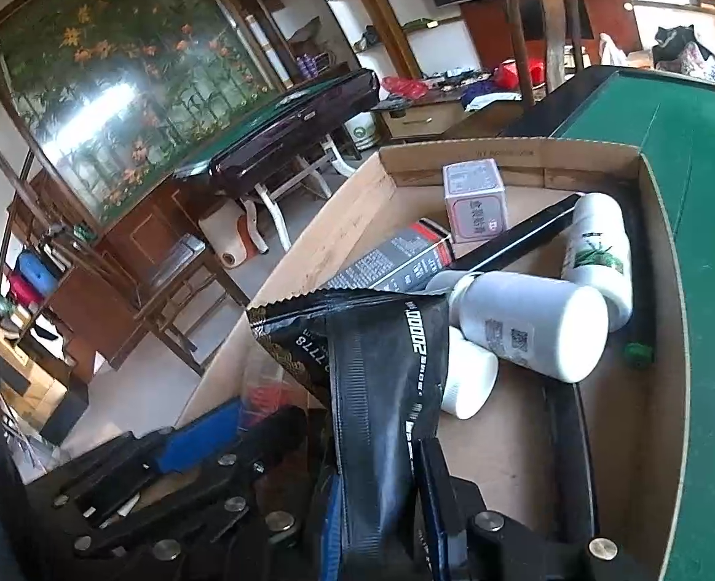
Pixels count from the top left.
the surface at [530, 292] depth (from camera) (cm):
12.5
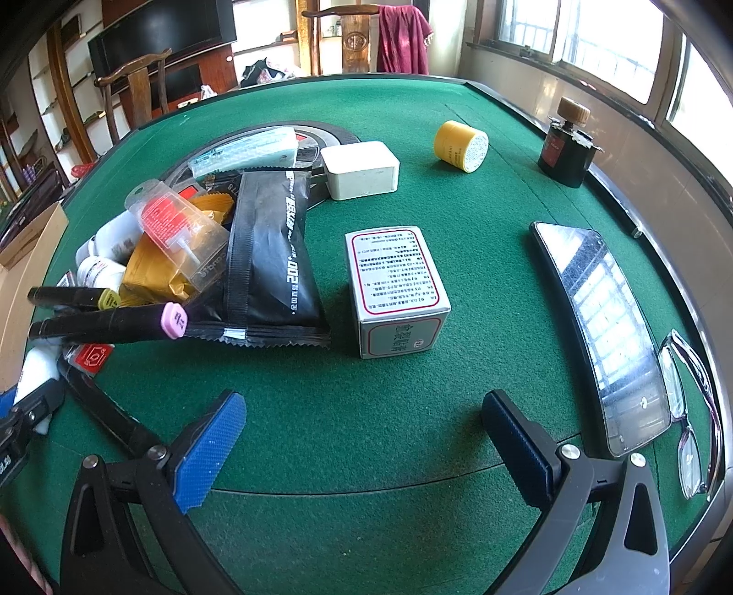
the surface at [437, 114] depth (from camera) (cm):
30.7
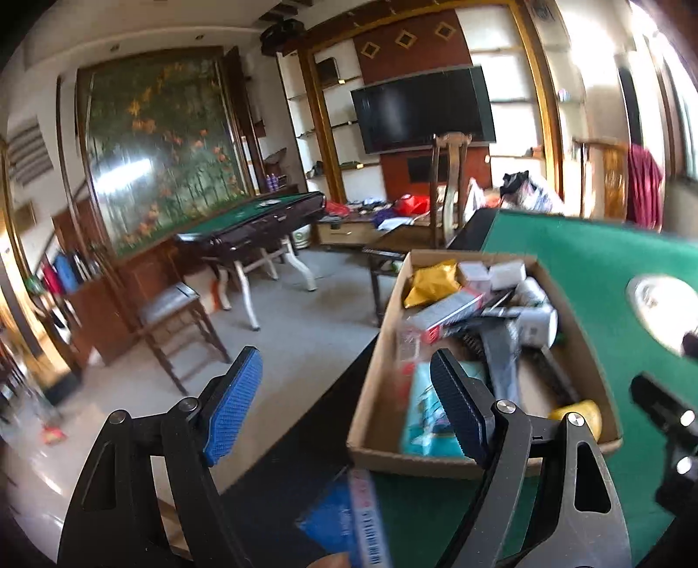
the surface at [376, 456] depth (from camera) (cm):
14.4
